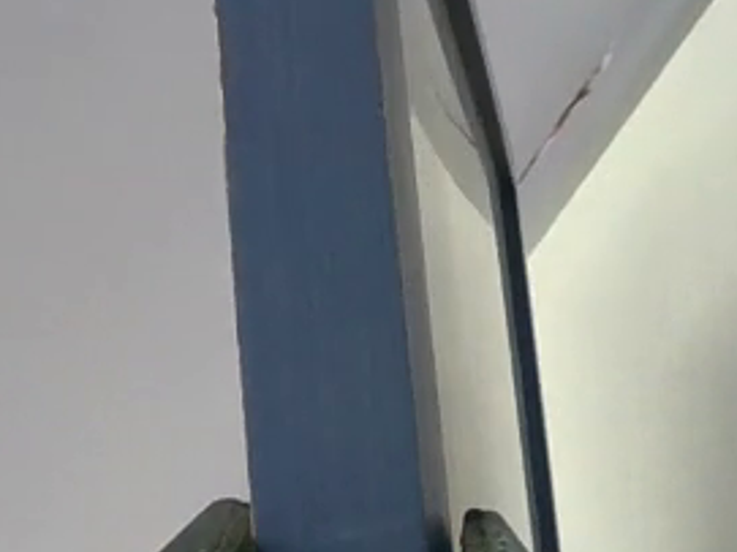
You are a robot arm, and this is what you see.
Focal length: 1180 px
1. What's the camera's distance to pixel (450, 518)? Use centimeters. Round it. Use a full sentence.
The camera is separated from pixel (450, 518) by 13 cm.
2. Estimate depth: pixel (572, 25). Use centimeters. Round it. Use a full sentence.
Pixel (572, 25) has a depth from the camera of 71 cm.
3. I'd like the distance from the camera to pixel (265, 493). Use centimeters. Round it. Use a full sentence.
The distance from the camera to pixel (265, 493) is 13 cm.
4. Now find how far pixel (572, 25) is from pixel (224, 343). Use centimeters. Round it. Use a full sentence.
Pixel (224, 343) and pixel (572, 25) sit about 28 cm from each other.
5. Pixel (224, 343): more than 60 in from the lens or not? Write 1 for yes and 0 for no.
0
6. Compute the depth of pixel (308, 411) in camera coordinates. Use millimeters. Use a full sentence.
Relative to the camera, pixel (308, 411) sits at a depth of 129 mm.
